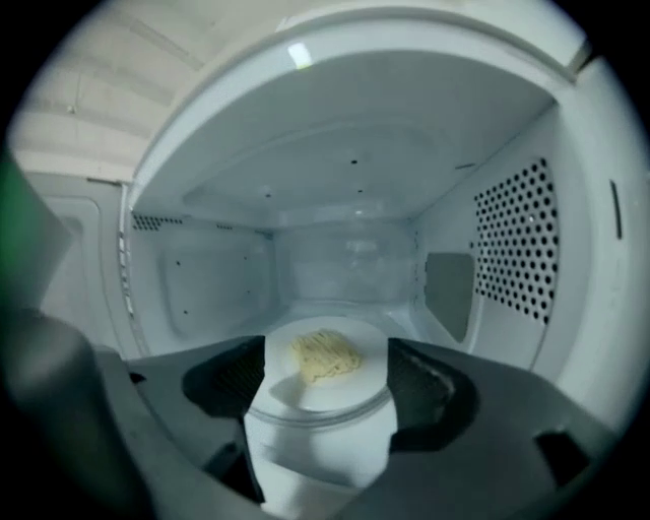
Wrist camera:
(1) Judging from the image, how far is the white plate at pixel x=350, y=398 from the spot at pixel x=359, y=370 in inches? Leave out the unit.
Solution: 1.4
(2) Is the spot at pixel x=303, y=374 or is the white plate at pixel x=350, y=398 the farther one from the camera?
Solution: spot at pixel x=303, y=374
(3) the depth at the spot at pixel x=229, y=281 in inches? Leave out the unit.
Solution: 8.0
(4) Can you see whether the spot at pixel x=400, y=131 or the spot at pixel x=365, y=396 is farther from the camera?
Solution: spot at pixel x=365, y=396
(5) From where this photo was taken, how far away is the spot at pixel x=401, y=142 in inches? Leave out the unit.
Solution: 3.3
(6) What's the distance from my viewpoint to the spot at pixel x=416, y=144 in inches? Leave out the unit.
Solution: 3.3
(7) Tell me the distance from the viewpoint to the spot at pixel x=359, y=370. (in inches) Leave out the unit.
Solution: 5.5
